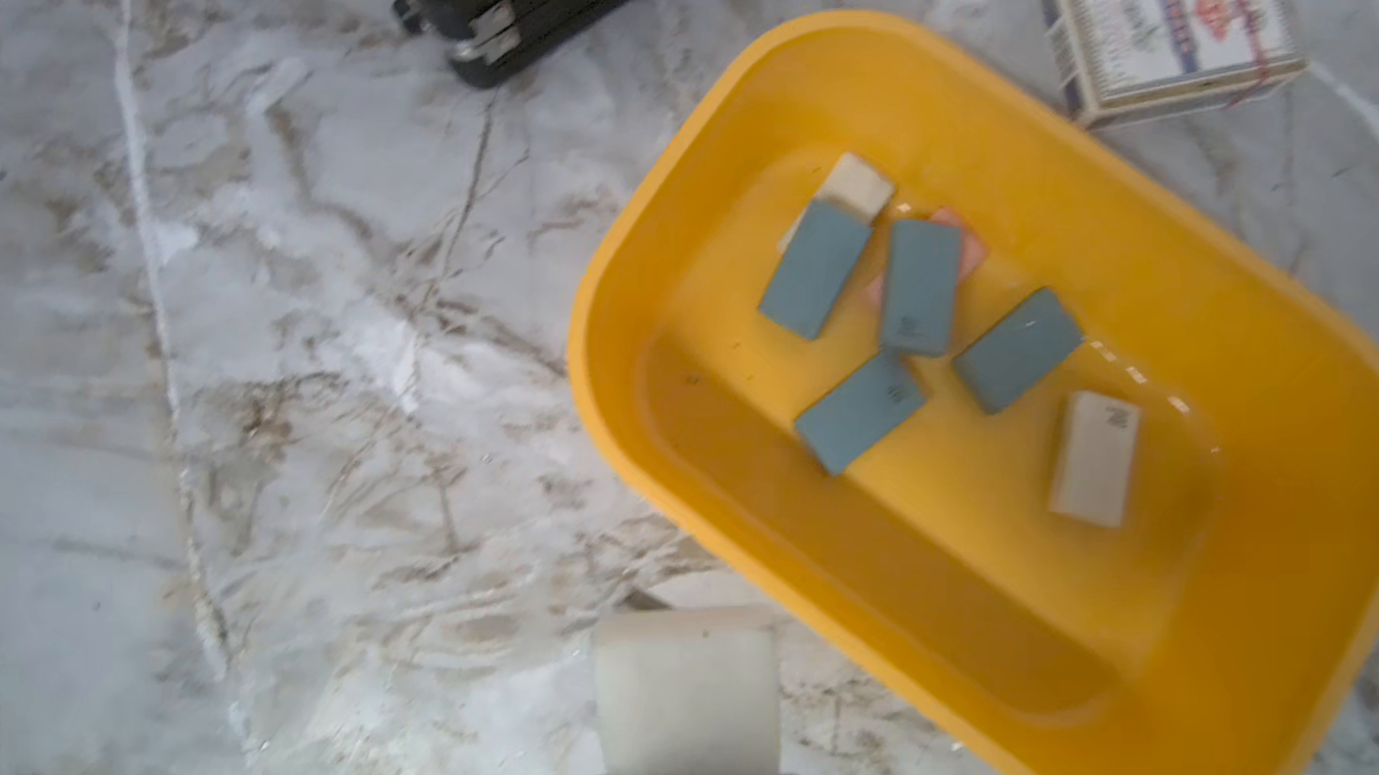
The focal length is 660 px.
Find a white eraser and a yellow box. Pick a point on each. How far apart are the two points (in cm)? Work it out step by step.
White eraser: at (683, 719), depth ~ 8.6 cm
Yellow box: at (992, 606), depth ~ 24.7 cm
Gap across the image ~ 11.5 cm
Depth gap = 24.7 - 8.6 = 16.1 cm
Straight-line distance = sqrt(gap across the image**2 + depth gap**2) = sqrt(11.5**2 + 16.1**2) = 19.8 cm
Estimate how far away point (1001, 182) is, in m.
0.23
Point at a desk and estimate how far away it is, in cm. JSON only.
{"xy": [176, 463], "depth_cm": 25.6}
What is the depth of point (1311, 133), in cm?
27.4
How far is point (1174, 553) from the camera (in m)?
0.25
